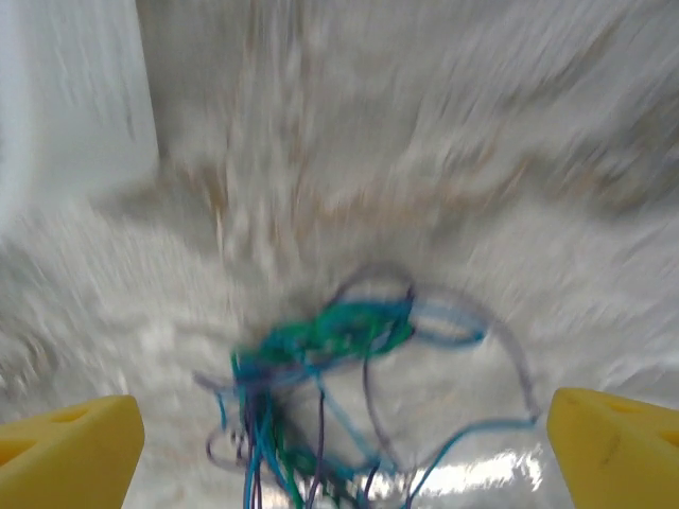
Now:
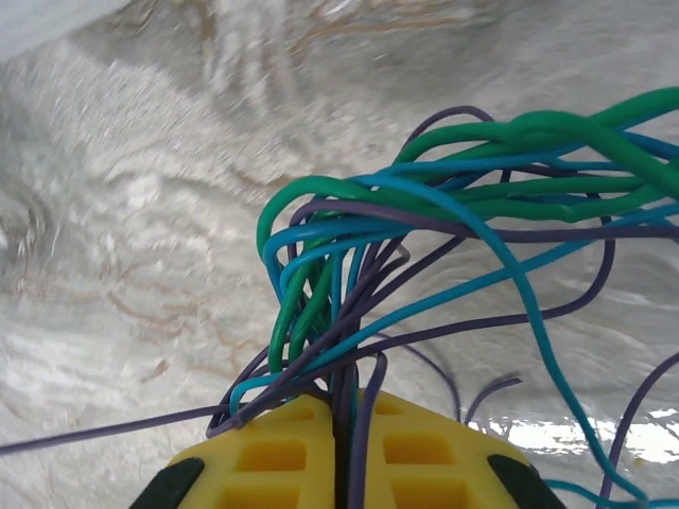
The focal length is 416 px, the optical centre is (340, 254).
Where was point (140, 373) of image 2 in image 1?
[156, 503]
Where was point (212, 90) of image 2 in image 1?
[226, 255]
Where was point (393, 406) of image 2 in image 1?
on the gripper
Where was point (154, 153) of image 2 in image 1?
[169, 304]
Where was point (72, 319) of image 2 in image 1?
hidden
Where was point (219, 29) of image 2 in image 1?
[230, 207]
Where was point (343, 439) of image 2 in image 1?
on the gripper
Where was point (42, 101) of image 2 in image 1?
[51, 251]
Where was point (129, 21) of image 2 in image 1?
[144, 192]
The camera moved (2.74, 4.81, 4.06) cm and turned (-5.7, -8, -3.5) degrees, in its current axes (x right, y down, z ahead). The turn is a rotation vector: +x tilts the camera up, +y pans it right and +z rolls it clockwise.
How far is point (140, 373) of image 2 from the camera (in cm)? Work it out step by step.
Same point in image 1: (156, 503)
Lens distortion: small
Without the rotation = (156, 503) rotated by (5.7, 8, 3.5) degrees = (217, 431)
Disparity in x = 217 - 140 = 77 px
Pixels from centre = 217 - 340 = -123 px
Depth = (focal length * move right - pixels from centre * move ahead) / disparity = (416 * 2.74 - (-123) * 4.06) / 77 = (1139.84 - (-499.38)) / 77 = 1639.22 / 77 = 21.3 cm
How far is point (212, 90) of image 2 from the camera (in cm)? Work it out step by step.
Same point in image 1: (226, 255)
Lens distortion: small
Without the rotation = (226, 255) rotated by (5.7, 8, 3.5) degrees = (287, 209)
Disparity in y = 209 - 90 = 119 px
Pixels from centre = 209 - 254 = -45 px
Depth = (focal length * move down - pixels from centre * move ahead) / disparity = (416 * 4.81 - (-45) * 4.06) / 119 = (2000.96 - (-182.7)) / 119 = 2183.66 / 119 = 18.4 cm
